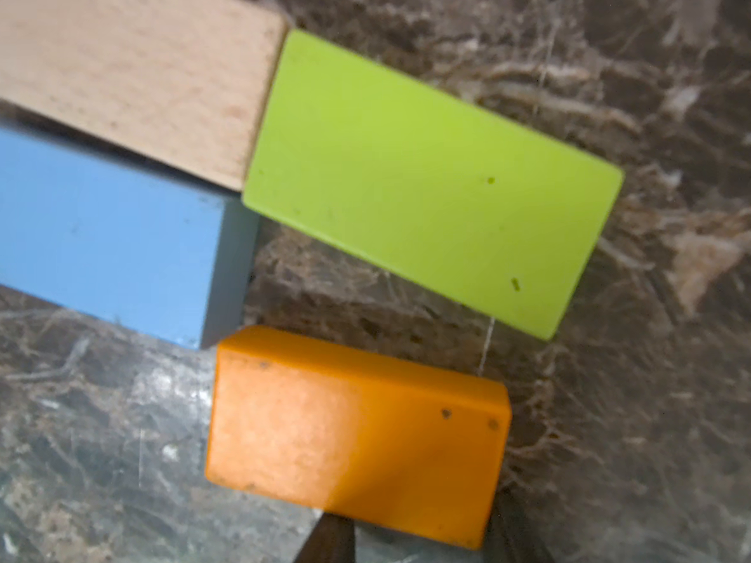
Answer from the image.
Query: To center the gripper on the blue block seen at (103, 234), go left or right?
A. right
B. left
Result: B
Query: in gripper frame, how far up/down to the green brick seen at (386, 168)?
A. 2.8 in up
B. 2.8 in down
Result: A
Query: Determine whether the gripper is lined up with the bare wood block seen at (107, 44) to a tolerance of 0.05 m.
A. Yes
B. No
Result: B
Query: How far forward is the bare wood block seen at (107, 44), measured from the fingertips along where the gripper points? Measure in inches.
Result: 0.8 in
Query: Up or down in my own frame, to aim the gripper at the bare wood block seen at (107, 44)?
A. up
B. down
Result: A
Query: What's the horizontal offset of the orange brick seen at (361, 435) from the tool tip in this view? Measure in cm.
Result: 1.2 cm to the left
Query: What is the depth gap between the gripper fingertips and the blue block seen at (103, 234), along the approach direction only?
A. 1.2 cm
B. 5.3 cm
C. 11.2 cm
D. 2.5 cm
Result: A
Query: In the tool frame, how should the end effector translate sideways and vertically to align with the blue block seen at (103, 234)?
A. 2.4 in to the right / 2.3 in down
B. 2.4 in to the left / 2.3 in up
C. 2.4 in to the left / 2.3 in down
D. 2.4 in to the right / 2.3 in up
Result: B
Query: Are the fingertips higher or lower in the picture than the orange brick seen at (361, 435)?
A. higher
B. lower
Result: B
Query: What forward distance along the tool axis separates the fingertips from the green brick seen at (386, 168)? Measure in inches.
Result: 0.4 in
